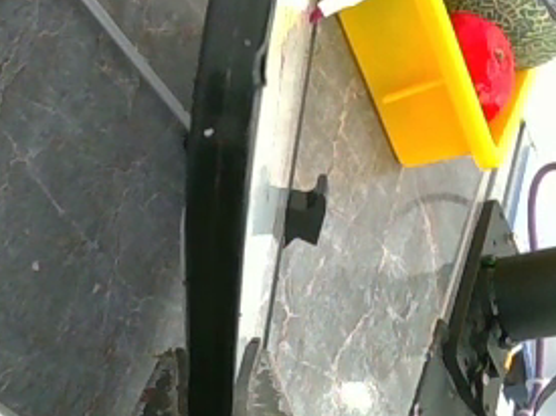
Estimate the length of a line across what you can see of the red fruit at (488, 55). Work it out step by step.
Physical size: about 5.8 cm
Endpoints: (474, 14), (505, 104)
Size in pixels = sqrt((505 - 474)^2 + (104 - 14)^2) = 95 px
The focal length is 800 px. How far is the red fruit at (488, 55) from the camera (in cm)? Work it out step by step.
Distance from the camera = focal length * physical size / size in pixels = 800 * 5.8 / 95 = 48.8 cm
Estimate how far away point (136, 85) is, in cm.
30.5
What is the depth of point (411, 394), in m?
0.46
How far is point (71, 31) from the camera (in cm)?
28.1
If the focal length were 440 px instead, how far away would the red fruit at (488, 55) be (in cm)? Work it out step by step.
Distance from the camera = focal length * physical size / size in pixels = 440 * 5.8 / 95 = 26.9 cm
